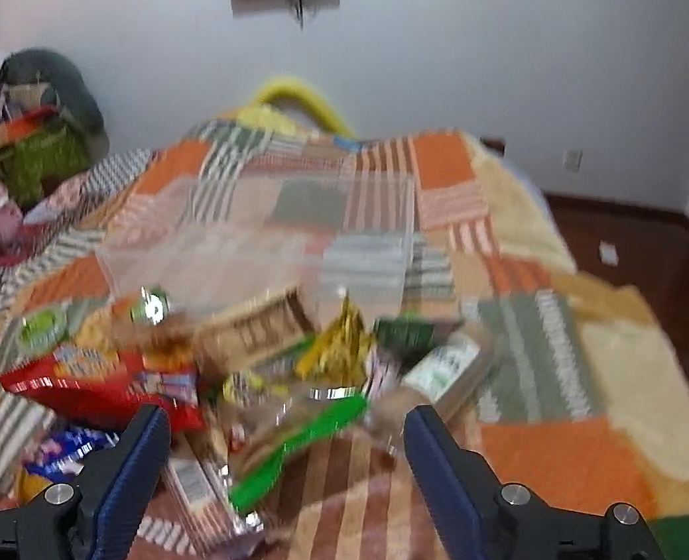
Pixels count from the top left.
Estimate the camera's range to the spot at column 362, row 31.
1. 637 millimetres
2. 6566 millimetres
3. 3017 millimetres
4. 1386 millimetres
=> 4
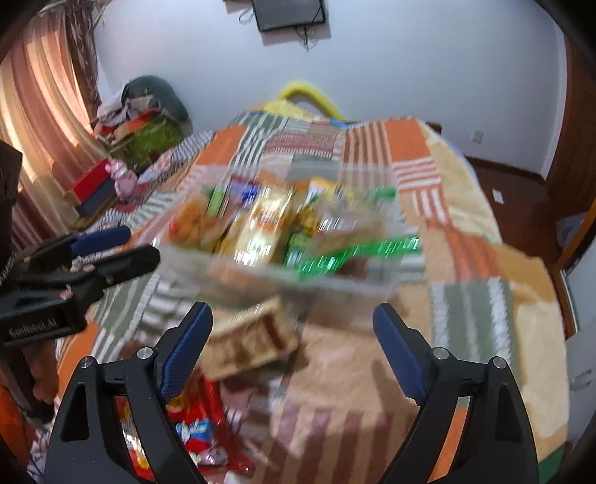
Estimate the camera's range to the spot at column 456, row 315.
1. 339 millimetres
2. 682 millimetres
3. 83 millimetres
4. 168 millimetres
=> 4
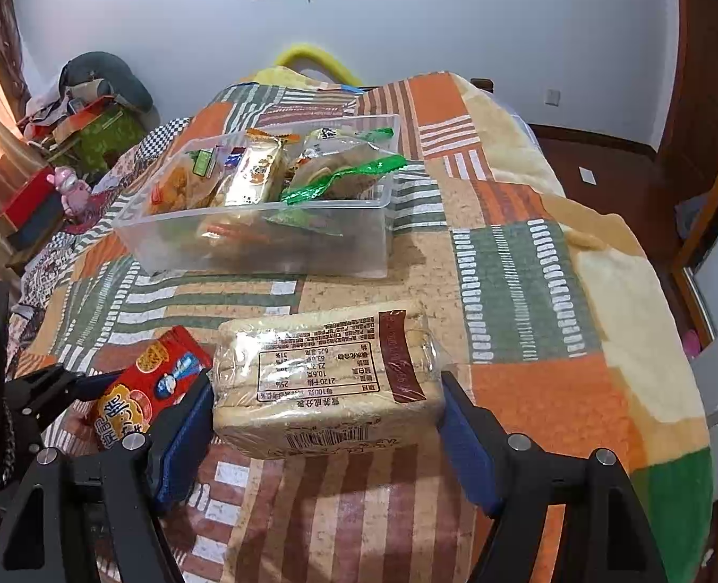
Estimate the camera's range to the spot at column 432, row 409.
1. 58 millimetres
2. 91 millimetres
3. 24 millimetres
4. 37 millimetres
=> 2
